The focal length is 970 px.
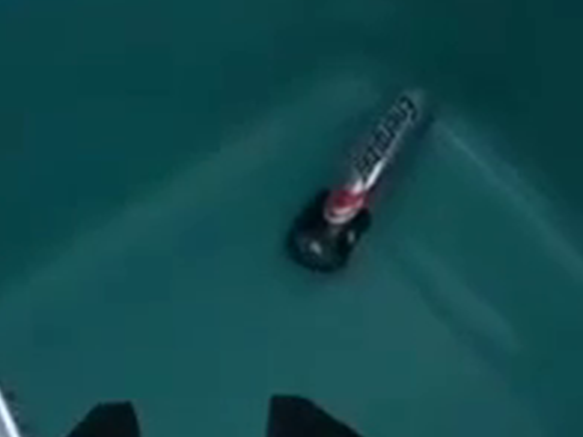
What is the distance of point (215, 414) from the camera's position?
20.2 centimetres

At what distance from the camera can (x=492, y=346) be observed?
0.22m

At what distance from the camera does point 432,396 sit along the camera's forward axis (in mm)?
215

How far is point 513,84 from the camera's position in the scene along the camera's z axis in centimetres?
23.2

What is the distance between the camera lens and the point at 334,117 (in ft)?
0.79

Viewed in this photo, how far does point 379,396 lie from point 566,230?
0.06 metres

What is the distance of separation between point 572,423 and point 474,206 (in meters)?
0.05

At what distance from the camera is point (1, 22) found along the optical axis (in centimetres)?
15.3

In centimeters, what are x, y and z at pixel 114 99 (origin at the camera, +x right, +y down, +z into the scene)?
(-3.5, -2.3, 18.9)

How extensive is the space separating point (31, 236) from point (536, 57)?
4.52 inches

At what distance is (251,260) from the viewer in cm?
22.0

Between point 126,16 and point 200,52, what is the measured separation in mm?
27

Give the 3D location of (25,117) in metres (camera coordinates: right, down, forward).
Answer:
(-0.049, -0.019, 0.173)

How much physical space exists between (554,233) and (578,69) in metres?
0.04

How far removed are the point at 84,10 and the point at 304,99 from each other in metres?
0.08

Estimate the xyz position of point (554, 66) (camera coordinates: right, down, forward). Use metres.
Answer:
(0.054, -0.032, 0.224)

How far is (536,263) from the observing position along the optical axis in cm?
23.4

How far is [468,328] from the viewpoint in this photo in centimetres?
22.4
